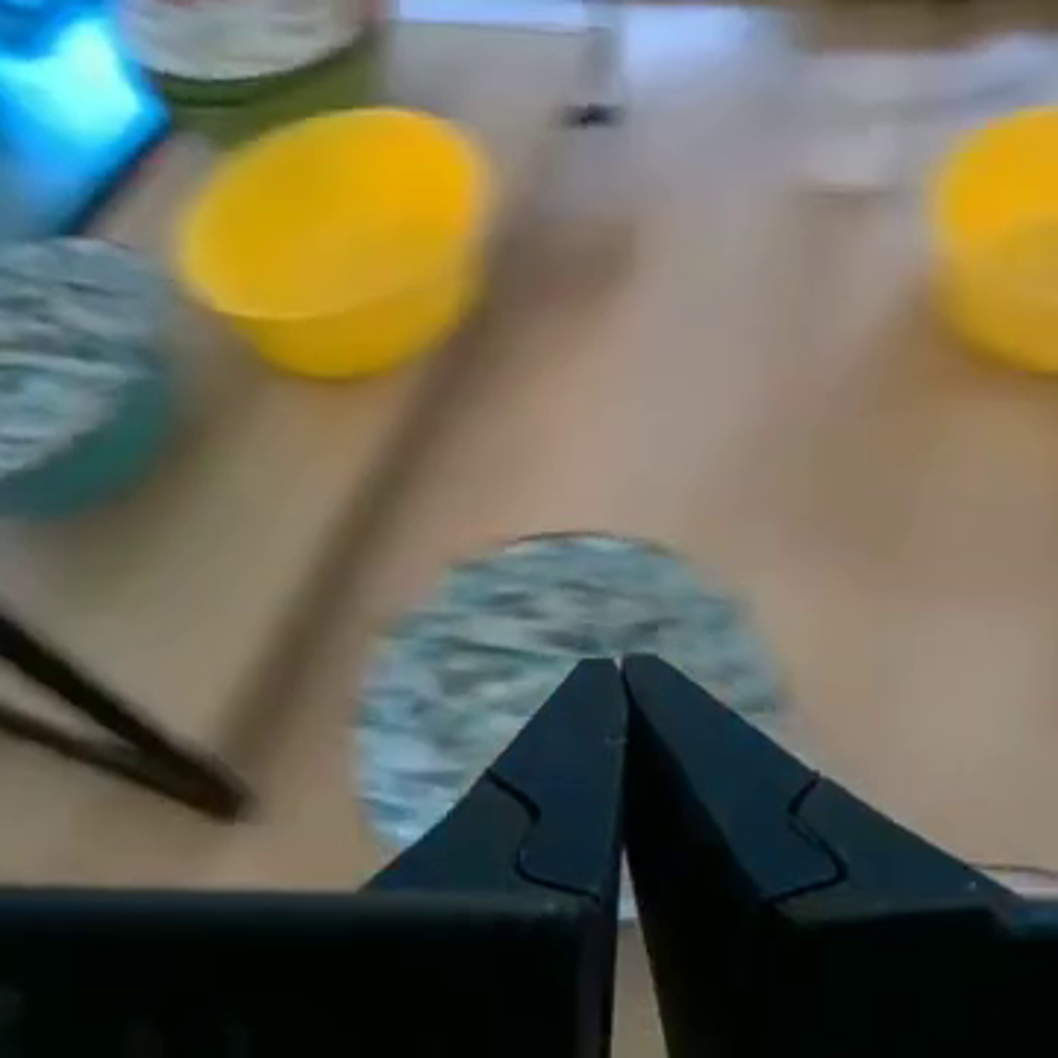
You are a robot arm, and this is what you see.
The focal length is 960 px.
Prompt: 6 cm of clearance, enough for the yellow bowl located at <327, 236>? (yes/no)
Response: no

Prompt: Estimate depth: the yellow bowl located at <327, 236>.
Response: 39.4 cm

